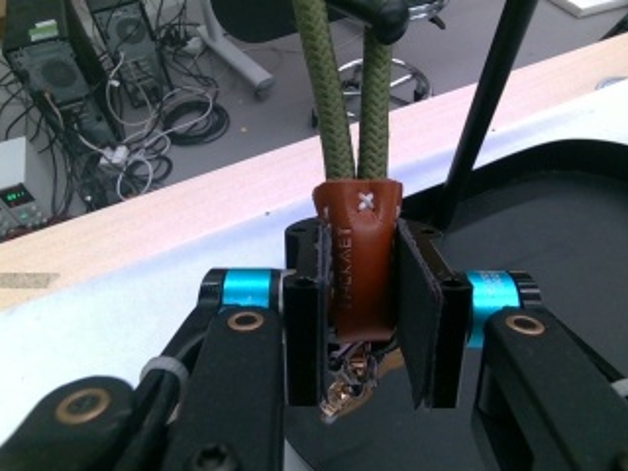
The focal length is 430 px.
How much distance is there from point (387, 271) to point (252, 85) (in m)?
1.63

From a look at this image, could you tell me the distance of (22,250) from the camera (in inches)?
12.71

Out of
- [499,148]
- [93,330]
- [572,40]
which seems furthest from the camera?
[572,40]

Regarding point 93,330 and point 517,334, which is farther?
point 93,330

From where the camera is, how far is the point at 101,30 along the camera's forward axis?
132.3 centimetres

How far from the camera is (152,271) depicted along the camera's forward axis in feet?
0.92

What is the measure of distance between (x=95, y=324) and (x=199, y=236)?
0.10 meters

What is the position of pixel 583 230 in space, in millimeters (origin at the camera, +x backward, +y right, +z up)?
(-279, 179, 3)

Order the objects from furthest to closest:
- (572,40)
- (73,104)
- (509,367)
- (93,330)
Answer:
1. (572,40)
2. (73,104)
3. (93,330)
4. (509,367)

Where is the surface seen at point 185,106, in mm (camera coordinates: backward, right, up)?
(-1553, -468, 468)

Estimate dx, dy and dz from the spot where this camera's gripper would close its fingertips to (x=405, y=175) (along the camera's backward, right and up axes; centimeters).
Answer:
(-22.3, 6.1, 5.5)

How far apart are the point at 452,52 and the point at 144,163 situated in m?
1.22

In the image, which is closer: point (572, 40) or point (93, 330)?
point (93, 330)

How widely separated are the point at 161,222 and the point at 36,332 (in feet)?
0.37

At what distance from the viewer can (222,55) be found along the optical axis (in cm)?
171.3

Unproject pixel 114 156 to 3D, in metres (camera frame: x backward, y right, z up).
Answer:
(-1.367, -0.639, 0.255)

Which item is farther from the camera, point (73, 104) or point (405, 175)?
point (73, 104)

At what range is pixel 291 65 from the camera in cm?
171.6

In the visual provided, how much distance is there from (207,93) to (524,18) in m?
1.56

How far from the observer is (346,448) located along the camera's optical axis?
20.6 centimetres

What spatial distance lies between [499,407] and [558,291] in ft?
0.71

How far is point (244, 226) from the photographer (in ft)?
0.99

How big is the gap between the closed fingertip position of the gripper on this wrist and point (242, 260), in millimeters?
179

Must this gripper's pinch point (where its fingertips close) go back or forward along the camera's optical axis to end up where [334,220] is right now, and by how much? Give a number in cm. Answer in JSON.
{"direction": "back", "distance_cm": 2.9}

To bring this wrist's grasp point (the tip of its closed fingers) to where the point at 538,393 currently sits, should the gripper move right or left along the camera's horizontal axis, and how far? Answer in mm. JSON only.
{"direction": "right", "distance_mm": 18}

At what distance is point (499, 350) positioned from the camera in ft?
0.21

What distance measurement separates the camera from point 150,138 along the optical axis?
1449 millimetres
